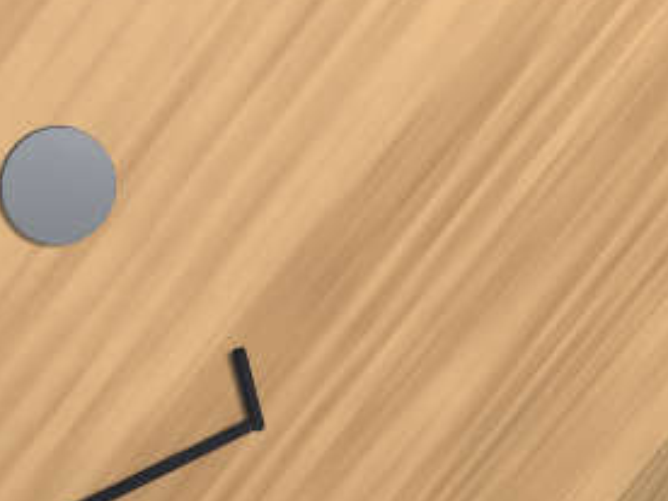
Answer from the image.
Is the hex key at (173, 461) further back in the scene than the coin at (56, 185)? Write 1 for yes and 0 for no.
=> 1
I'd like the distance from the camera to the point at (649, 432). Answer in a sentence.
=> From the lens, the point at (649, 432) is about 28.5 centimeters away.
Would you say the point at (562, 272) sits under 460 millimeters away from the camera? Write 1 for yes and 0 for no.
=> 1
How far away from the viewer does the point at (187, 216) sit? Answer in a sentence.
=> Seen from the camera, the point at (187, 216) lies at a depth of 16.7 centimeters.
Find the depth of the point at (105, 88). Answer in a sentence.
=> Along the camera's viewing axis, the point at (105, 88) is 15.0 centimeters out.
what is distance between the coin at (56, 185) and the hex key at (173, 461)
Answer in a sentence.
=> Measured point to point, the coin at (56, 185) and the hex key at (173, 461) are 7.2 centimeters apart.
